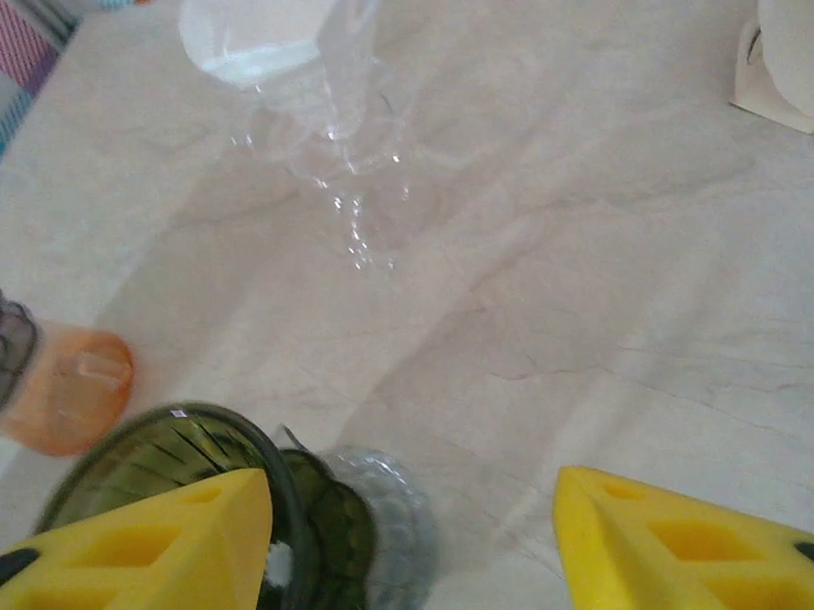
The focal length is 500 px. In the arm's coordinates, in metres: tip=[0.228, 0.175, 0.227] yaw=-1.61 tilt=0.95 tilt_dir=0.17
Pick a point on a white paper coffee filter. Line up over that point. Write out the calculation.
White paper coffee filter: at (786, 41)
Going straight down, the gripper lands at: (516, 535)
Gap right in the image ≈ 0.196 m
Gap up in the image ≈ 0.272 m
Image right, in the arm's axes = (cos(yaw), sin(yaw)) = (cos(-1.61), sin(-1.61)) = (-0.039, -0.999)
Image up, in the arm's axes = (-sin(yaw), cos(yaw)) = (0.999, -0.039)
Move = gap right * image right + gap up * image up = 0.196 * (-0.039, -0.999) + 0.272 * (0.999, -0.039) = (0.264, -0.206) m
Goal = tip + move = (0.228, 0.175) + (0.264, -0.206) = (0.492, -0.031) m
Distance to move = sqrt(0.264^2 + (-0.206)^2) = 0.335 m
Already lined up (within 0.02 m)? 0.335 >= 0.02, so no
